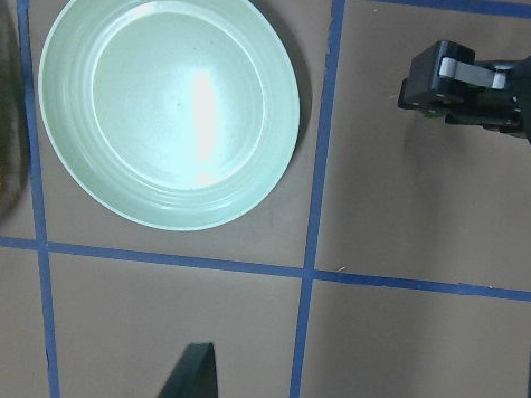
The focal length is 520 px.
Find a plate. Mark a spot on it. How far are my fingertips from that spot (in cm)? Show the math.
Where the fingertips would meet: at (371, 352), depth ≈ 15.9 cm
Plate: at (167, 89), depth ≈ 40.9 cm
Forward = object depth - fingertip depth = 40.9 - 15.9 = 25.0 cm
Right of the fingertips ≈ -14.2 cm
Down from the fingertips ≈ -14.5 cm
Total distance = √(forward² + right² + down²) = √(25.0² + (-14.2)² + (-14.5)²) = 32.2 cm
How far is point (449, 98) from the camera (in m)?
0.28
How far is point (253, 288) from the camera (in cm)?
47.6
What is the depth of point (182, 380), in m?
0.12
